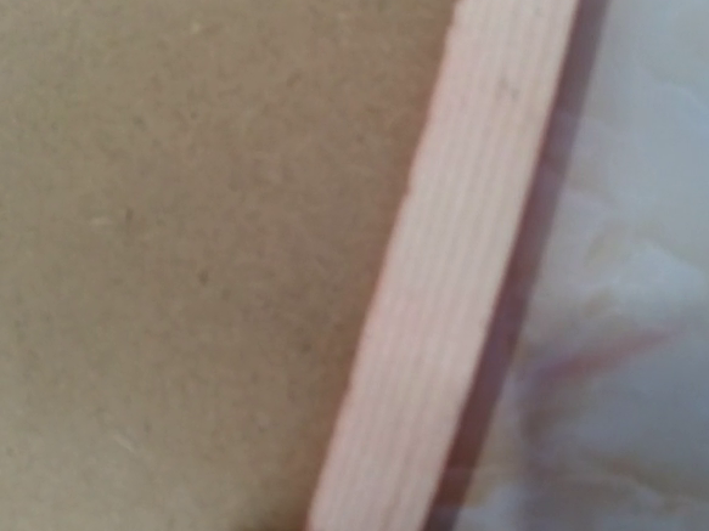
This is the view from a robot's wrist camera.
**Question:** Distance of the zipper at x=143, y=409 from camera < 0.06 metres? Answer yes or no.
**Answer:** I can't see the zipper here.

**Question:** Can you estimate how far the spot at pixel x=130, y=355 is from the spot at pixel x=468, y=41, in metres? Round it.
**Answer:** Somewhere around 0.08 metres.

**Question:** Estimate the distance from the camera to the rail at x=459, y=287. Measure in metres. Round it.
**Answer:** About 0.10 metres from the camera.

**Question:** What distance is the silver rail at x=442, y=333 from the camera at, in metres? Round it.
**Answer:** I don't see a silver rail.

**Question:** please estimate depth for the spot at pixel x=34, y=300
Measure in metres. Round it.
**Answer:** Depth: 0.12 metres.

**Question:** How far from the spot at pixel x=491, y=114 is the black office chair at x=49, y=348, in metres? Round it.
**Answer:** I don't see a black office chair.

